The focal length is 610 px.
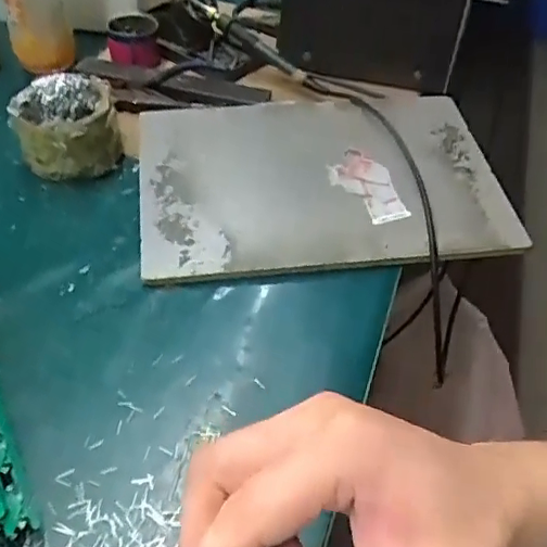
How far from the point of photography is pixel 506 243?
0.47 meters

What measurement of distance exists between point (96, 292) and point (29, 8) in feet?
1.21

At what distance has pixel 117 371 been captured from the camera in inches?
15.26

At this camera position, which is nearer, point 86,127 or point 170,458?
point 170,458

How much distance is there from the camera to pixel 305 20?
2.500 feet

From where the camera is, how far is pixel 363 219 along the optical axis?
0.49m

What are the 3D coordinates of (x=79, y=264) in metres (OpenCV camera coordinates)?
(-0.146, -0.007, 0.457)

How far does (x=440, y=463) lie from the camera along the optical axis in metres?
0.21

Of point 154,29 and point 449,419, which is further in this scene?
point 449,419

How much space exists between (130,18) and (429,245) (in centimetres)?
42.7

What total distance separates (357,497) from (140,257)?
0.976 ft

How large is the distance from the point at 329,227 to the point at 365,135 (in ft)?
0.36

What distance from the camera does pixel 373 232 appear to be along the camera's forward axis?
48.0 centimetres

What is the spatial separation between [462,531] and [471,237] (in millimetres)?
316

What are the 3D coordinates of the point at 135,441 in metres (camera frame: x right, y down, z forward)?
(-0.080, 0.097, 0.352)

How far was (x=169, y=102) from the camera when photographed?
0.60 m

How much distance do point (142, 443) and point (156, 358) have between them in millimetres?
61

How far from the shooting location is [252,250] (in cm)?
46.3

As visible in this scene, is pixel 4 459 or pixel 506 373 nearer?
pixel 4 459

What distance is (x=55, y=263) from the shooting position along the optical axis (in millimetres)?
458

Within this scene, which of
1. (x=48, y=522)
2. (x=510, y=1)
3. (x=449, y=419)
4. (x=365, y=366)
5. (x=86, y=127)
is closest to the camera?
(x=48, y=522)

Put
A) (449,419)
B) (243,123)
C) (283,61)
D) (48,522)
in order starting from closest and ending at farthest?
(48,522), (243,123), (283,61), (449,419)

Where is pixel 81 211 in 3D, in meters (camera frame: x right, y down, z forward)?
(-0.161, -0.052, 0.508)
